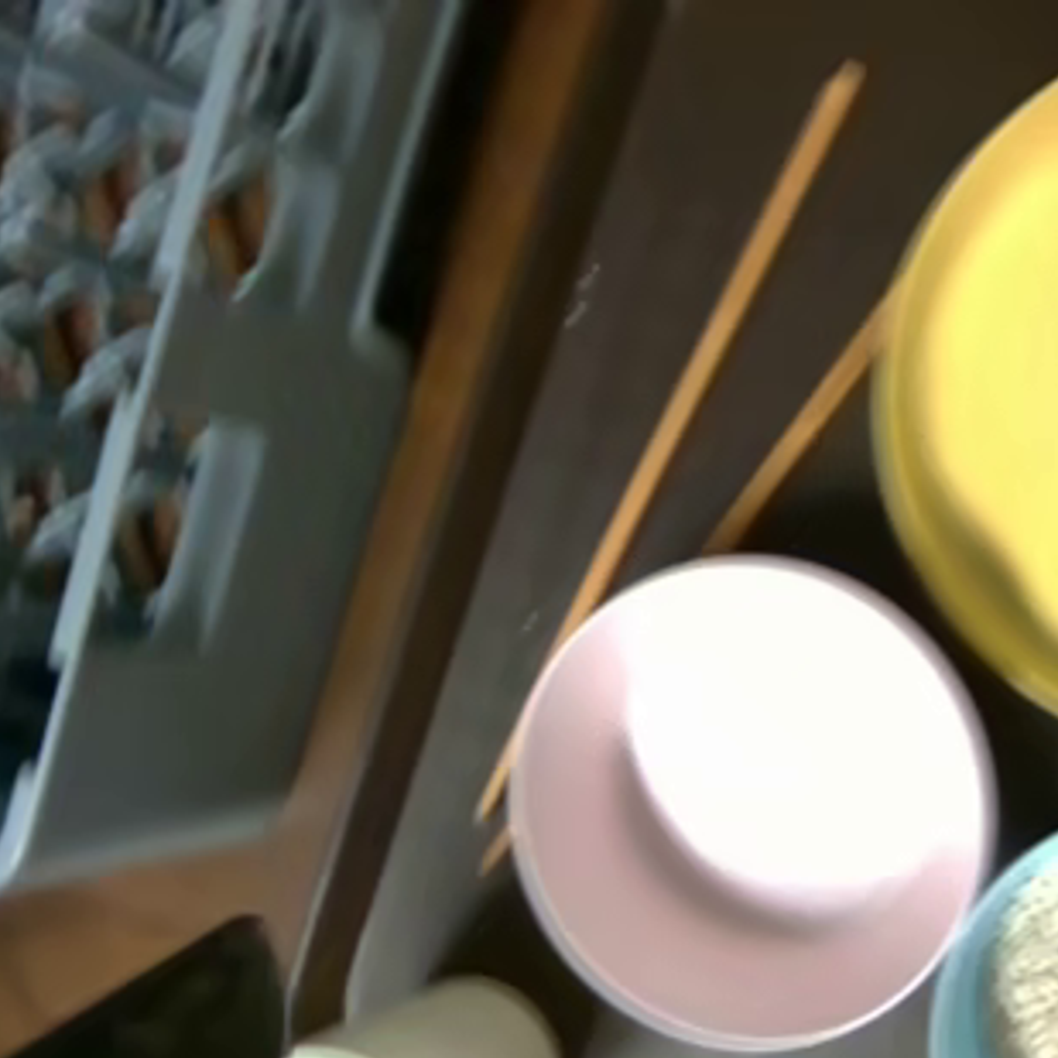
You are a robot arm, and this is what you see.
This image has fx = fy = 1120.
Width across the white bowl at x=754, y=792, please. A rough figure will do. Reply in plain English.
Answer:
Probably around 123 millimetres.
